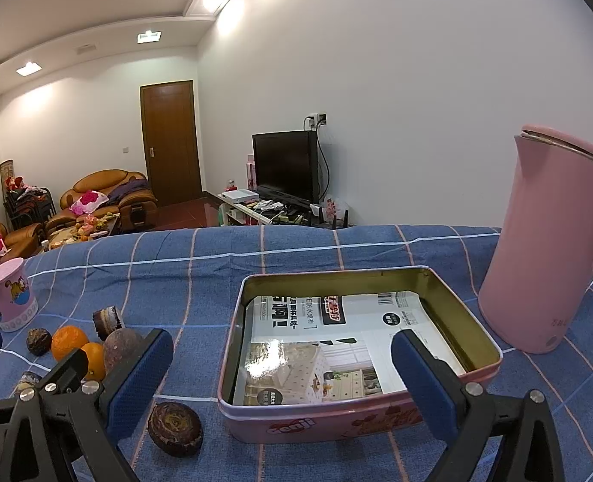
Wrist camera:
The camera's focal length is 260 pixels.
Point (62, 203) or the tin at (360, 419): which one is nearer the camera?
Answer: The tin at (360, 419).
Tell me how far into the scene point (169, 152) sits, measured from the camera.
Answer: Approx. 3790 mm.
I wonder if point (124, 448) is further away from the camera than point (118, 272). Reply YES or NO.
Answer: NO.
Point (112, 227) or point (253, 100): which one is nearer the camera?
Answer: Point (112, 227).
